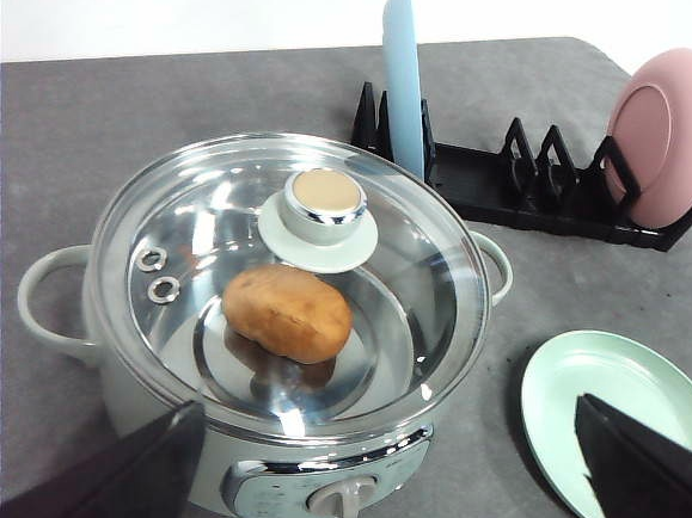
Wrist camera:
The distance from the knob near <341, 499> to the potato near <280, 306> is 13 cm.
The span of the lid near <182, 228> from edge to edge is 24 cm.
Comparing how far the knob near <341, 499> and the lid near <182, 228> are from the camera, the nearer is the knob.
